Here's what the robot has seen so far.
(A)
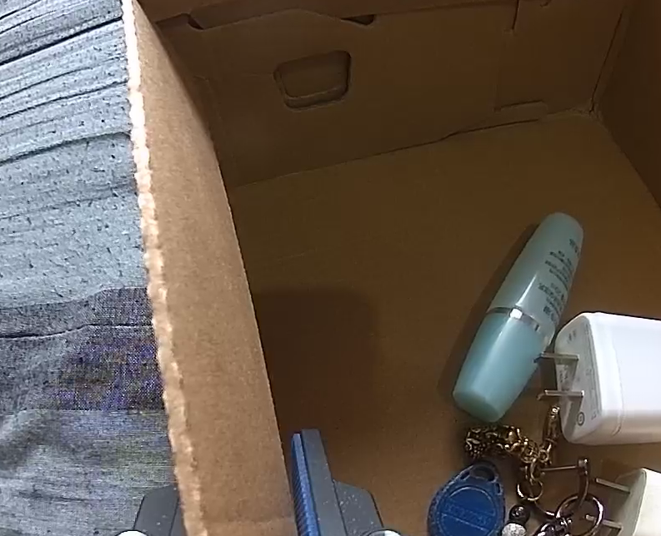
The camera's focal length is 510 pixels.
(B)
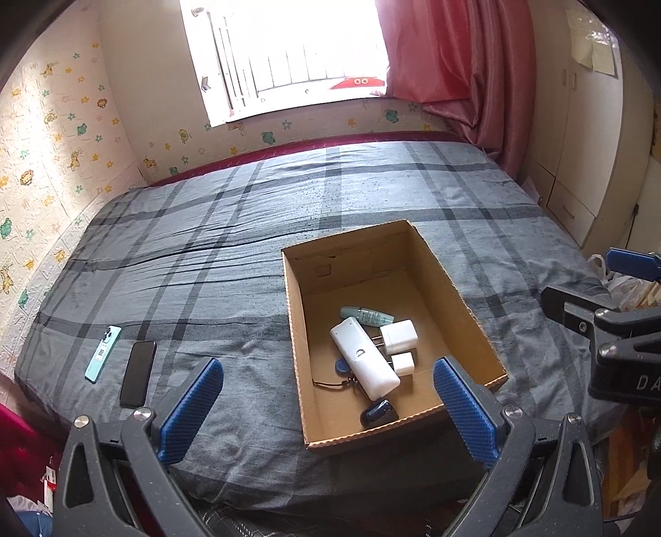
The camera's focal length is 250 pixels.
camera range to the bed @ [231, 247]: 24.9 inches
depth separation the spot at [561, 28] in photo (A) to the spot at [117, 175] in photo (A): 2.0 inches
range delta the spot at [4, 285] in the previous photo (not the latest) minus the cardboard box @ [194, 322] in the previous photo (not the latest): 5.1 inches
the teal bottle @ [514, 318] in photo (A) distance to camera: 6.5 inches
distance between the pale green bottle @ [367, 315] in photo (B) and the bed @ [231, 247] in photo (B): 16.5 inches
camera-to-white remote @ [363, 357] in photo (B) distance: 13.4 inches
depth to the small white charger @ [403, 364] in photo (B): 13.0 inches
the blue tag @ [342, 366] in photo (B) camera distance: 14.4 inches
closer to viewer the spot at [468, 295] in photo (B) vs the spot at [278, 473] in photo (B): The spot at [278, 473] in photo (B)
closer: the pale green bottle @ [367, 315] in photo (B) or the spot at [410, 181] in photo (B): The pale green bottle @ [367, 315] in photo (B)
